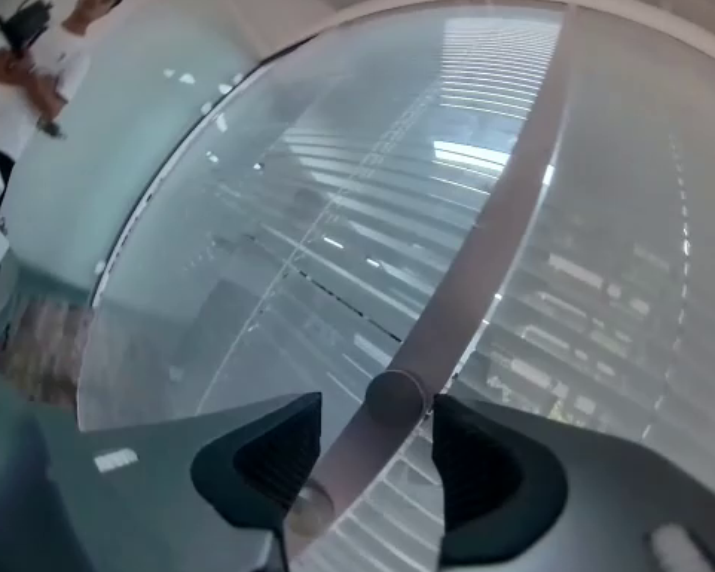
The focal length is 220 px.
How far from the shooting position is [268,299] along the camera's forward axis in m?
0.23

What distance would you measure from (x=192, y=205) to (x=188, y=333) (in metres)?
0.34

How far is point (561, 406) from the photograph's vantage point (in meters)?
0.09

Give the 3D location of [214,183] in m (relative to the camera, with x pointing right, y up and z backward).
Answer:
(-0.323, 0.227, -0.440)

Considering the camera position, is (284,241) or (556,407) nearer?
(556,407)

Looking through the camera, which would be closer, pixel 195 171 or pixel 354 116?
pixel 354 116

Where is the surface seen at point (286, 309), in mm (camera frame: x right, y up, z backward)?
(-68, -22, -210)

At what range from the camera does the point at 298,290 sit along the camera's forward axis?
8.34 inches

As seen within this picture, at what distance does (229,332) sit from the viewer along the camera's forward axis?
0.24m

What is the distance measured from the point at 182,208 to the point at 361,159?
0.52 metres

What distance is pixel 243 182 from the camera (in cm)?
37.4

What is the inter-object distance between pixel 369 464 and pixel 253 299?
201 millimetres

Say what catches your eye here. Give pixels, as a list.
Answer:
- small round knob [397, 395]

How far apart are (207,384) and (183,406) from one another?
7.3 centimetres

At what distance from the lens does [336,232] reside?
0.22 metres

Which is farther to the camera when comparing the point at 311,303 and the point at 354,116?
the point at 354,116

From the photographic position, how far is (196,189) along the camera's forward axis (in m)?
0.48

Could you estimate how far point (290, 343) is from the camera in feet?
0.63
